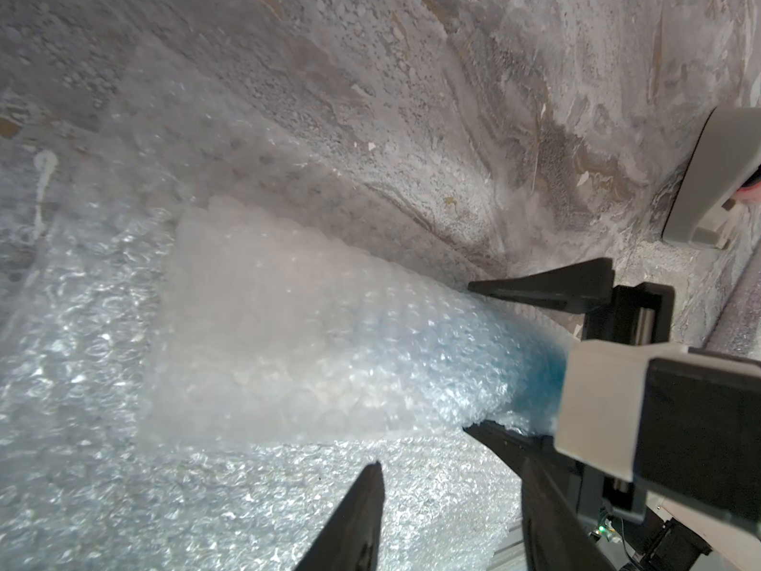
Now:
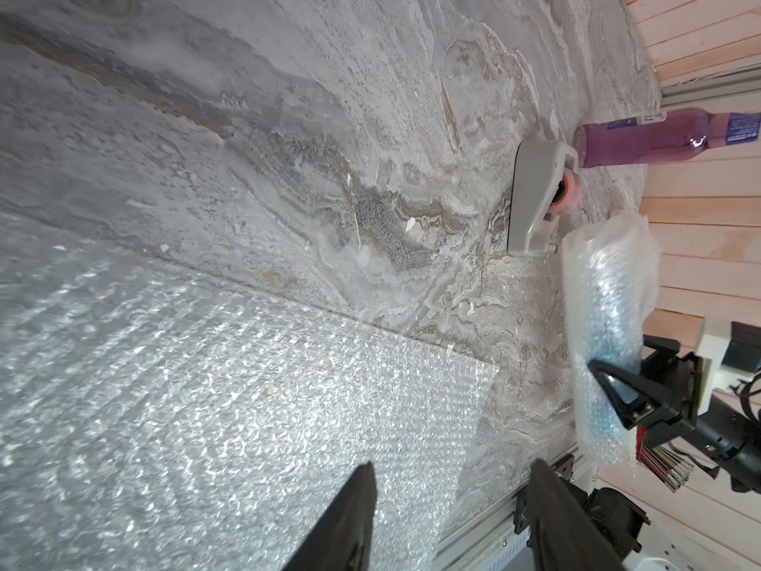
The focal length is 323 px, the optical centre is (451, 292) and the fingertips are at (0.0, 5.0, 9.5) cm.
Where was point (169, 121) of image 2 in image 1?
[406, 0]
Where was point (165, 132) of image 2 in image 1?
[399, 12]
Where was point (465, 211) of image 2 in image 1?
[637, 178]
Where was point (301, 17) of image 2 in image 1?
out of view
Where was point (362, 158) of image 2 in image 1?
[561, 88]
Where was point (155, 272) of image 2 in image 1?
[356, 173]
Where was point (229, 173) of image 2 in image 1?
[442, 76]
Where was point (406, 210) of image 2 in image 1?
[584, 161]
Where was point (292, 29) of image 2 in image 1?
out of view
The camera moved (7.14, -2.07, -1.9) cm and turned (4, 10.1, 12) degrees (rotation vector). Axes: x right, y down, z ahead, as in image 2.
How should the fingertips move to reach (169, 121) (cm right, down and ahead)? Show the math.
In image 1: (406, 0)
Lens distortion: small
Without the rotation = (406, 0) rotated by (-4, -10.1, -12) degrees = (292, 45)
Shift in x = 292 - 169 = 123 px
Pixels from centre = 292 - 451 = -159 px
Depth = (focal length · move right - pixels from centre · move ahead) / shift = (323 · 7.14 - (-159) · (-1.9)) / 123 = (2306.22 - 302.1) / 123 = 2004.12 / 123 = 16.3 cm
Right of the camera ≈ -14.3 cm
Down from the camera ≈ -8.1 cm
Offset = (right, down, depth) - fingertips = (-14.3, -8.1, 16.3) - (0.0, 5.0, 9.5) = (-14.3, -13.1, 6.8) cm
Between the fingers? no
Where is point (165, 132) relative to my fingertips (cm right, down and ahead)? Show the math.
In image 1: (399, 12)
Lens distortion: small
Without the rotation = (399, 12) rotated by (-4, -10.1, -12) degrees = (287, 57)
Shift in x = 287 - 165 = 122 px
Pixels from centre = 287 - 451 = -164 px
Depth = (focal length · move right - pixels from centre · move ahead) / shift = (323 · 7.14 - (-164) · (-1.9)) / 122 = (2306.22 - 311.6) / 122 = 1994.62 / 122 = 16.3 cm
Right of the camera ≈ -14.5 cm
Down from the camera ≈ -7.7 cm
Offset = (right, down, depth) - fingertips = (-14.5, -7.7, 16.3) - (0.0, 5.0, 9.5) = (-14.5, -12.7, 6.8) cm
Between the fingers? no
